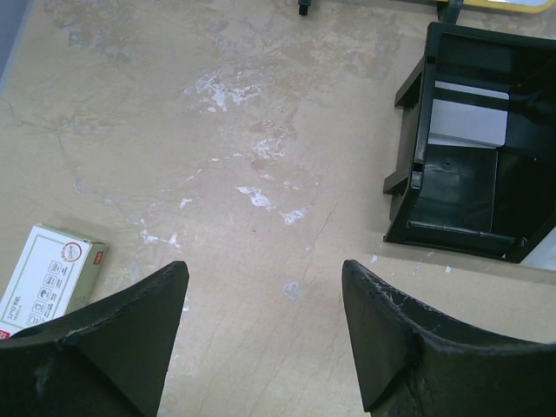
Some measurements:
(1) How far is the point at (279,259) from where the picture was taken?
A. 0.16 m
B. 1.40 m
C. 0.68 m
D. 0.32 m
Solution: D
(2) What's the distance to the point at (542,218) from the camera position?
A. 0.26 m
B. 0.38 m
Solution: A
(3) Does the point at (16,312) lie farther from the camera than the point at (76,213)?
A. No
B. Yes
Solution: A
(4) Let me know the depth of the point at (164,261).
A. 0.08 m
B. 0.16 m
C. 0.33 m
Solution: C
(5) Could you estimate how far the point at (55,277) is from the camera?
A. 0.29 m
B. 0.60 m
Solution: A
(6) Give me the range from the camera to the point at (380,353).
A. 0.04 m
B. 0.09 m
C. 0.06 m
D. 0.14 m
Solution: B
(7) If you measured straight from the point at (76,213) to the point at (279,259) with a ruler, what would you get?
A. 0.32 m
B. 0.21 m
Solution: B
